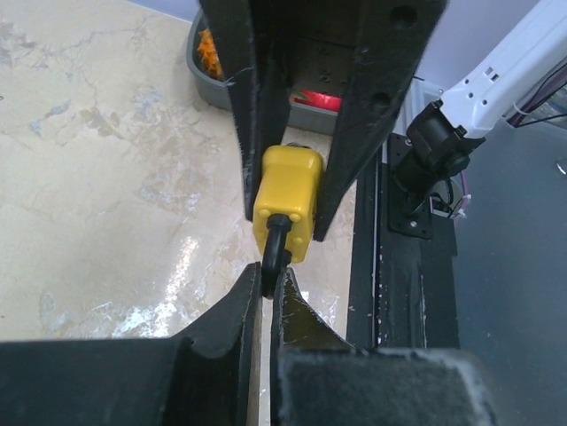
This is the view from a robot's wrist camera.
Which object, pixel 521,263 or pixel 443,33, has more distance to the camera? Pixel 443,33.
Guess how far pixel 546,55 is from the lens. 34.7 centimeters.
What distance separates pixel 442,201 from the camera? 55.4 centimeters.
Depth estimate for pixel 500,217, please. 57.7 centimeters.
